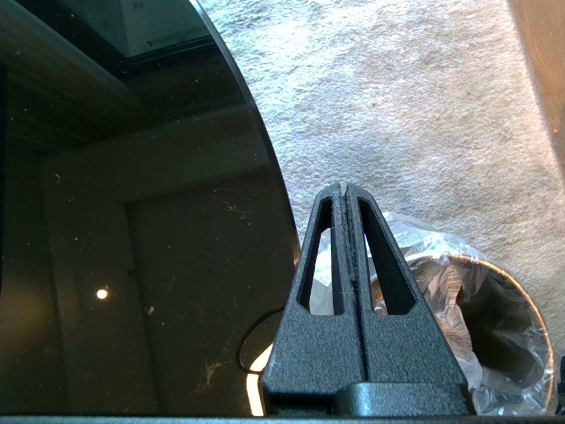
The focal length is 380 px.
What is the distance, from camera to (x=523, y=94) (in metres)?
0.643

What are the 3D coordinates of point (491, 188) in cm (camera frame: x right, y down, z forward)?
(35.4, -3.9, 63.0)

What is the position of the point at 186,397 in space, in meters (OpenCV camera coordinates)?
(-0.062, 0.120, 0.252)

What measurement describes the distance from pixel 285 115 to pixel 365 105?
0.144 metres

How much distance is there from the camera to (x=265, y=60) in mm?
726

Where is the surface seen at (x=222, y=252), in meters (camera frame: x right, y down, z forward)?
(-0.040, 0.027, 0.259)

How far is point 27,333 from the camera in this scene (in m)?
0.279

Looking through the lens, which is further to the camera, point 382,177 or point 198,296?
point 382,177

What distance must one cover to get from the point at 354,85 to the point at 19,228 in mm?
568

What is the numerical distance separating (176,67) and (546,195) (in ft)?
2.035

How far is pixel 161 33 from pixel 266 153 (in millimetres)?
120

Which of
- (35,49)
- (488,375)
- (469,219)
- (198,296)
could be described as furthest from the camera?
(469,219)

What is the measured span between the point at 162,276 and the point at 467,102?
2.002 ft

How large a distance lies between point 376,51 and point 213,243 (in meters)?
0.578

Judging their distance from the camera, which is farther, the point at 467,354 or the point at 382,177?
the point at 382,177

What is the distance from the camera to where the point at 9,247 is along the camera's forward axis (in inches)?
11.42

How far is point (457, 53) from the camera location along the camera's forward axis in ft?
2.203

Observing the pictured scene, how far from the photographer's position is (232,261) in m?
0.257

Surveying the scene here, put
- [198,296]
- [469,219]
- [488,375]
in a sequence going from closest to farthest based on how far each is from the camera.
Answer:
1. [198,296]
2. [488,375]
3. [469,219]

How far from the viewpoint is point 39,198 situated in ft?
0.955

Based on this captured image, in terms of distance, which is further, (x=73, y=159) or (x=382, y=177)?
(x=382, y=177)

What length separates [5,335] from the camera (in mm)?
282

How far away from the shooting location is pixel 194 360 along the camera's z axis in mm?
254
